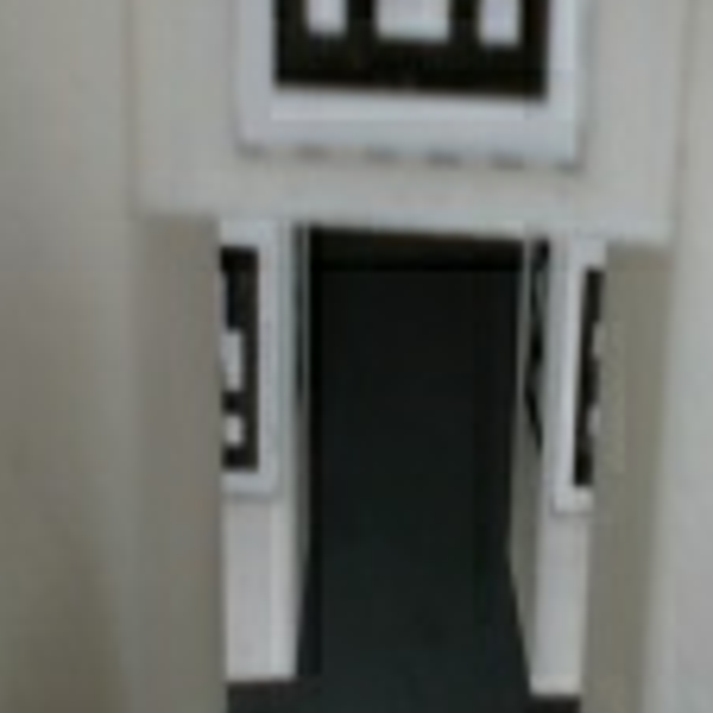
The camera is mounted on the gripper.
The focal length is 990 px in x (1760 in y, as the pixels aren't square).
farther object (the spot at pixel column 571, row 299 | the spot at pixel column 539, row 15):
The spot at pixel column 571, row 299
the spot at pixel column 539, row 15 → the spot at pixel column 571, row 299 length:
0.077 m
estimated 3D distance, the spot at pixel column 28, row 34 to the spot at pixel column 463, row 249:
0.111 m
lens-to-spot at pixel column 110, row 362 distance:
0.076 m
